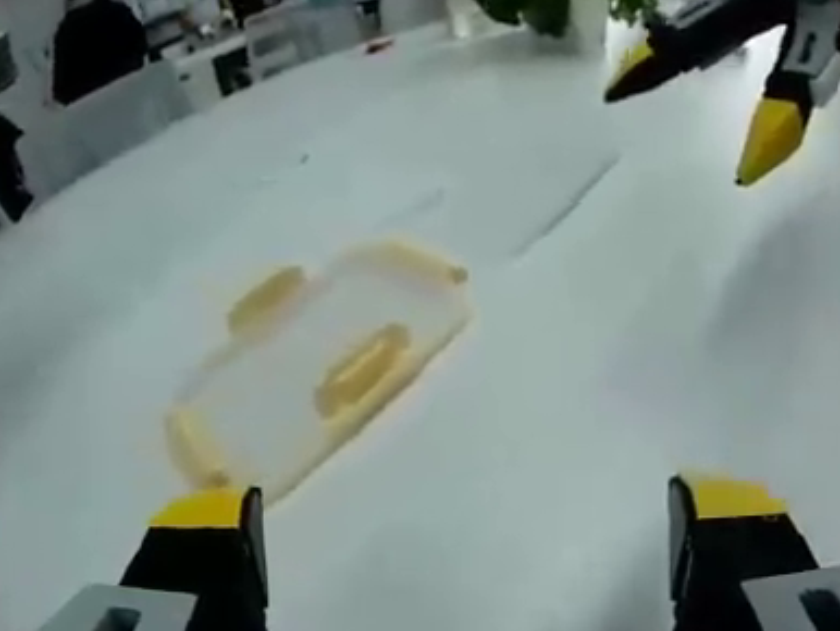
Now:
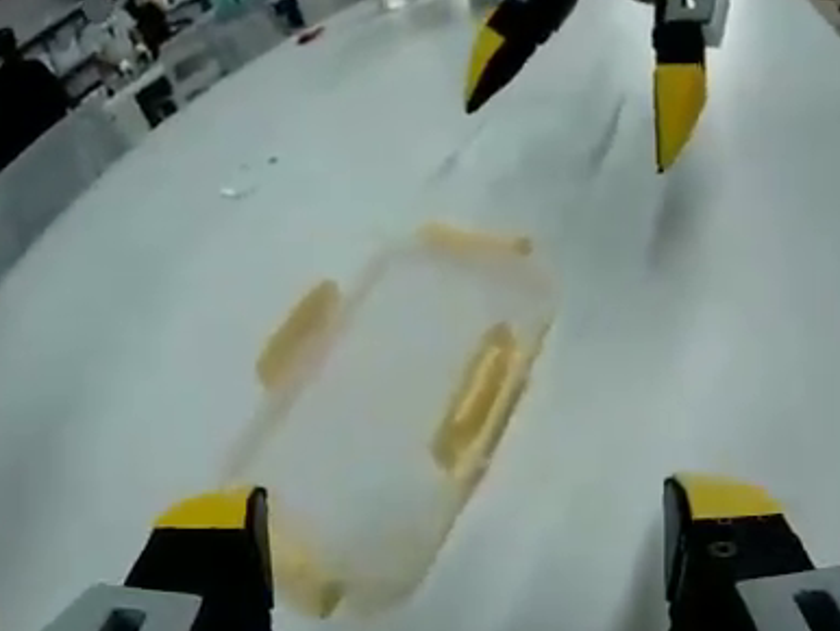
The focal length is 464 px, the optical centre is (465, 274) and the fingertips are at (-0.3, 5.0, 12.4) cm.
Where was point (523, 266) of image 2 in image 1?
[452, 290]
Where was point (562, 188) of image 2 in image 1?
[515, 236]
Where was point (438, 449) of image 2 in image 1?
[319, 402]
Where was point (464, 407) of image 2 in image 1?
[345, 375]
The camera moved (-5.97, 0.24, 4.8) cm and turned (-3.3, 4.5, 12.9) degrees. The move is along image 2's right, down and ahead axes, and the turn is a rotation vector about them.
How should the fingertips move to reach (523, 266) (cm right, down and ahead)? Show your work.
In image 1: (452, 290)
Lens distortion: small
Corrected for the turn = (452, 290) rotated by (3.3, -4.5, -12.9) degrees = (417, 270)
Parallax in x = 417 - 523 = -106 px
Pixels from centre = 417 - 465 = -48 px
Depth = (focal length · move right - pixels from centre · move ahead) / parallax = (464 · (-5.97) - (-48) · 4.8) / (-106) = (-2770.08 - (-230.4)) / (-106) = -2539.68 / (-106) = 24.0 cm
Right of the camera = (x - centre x) · depth / focal length = (523 - 465) · 24.0 / 464 = 3.0 cm
Down from the camera = (y - centre y) · depth / focal length = (266 - 274) · 24.0 / 464 = -0.4 cm
Offset = (right, down, depth) - fingertips = (3.0, -0.4, 24.0) - (-0.3, 5.0, 12.4) = (3.3, -5.4, 11.6) cm
Would closing now pinch that exact spot? no
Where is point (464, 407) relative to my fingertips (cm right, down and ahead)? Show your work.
In image 1: (345, 375)
Lens distortion: small
Corrected for the turn = (345, 375) rotated by (3.3, -4.5, -12.9) degrees = (330, 378)
Parallax in x = 330 - 464 = -134 px
Pixels from centre = 330 - 465 = -135 px
Depth = (focal length · move right - pixels from centre · move ahead) / parallax = (464 · (-5.97) - (-135) · 4.8) / (-134) = (-2770.08 - (-648)) / (-134) = -2122.08 / (-134) = 15.8 cm
Right of the camera ≈ 0.0 cm
Down from the camera ≈ 4.7 cm
Offset = (right, down, depth) - fingertips = (0.0, 4.7, 15.8) - (-0.3, 5.0, 12.4) = (0.3, -0.3, 3.4) cm
Would closing now pinch that exact spot? no
